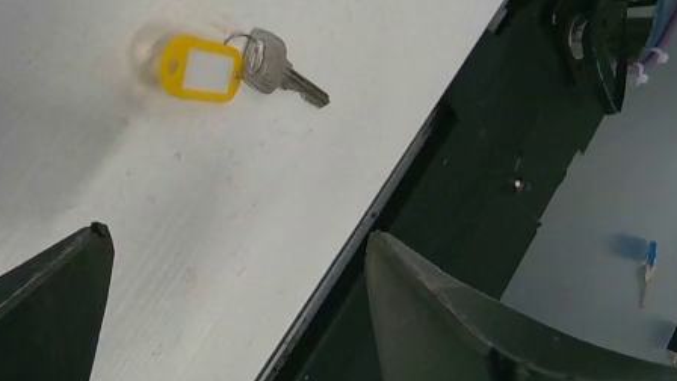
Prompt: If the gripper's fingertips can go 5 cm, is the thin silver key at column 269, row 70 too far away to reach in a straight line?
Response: yes

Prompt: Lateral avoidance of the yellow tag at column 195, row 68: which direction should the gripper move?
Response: right

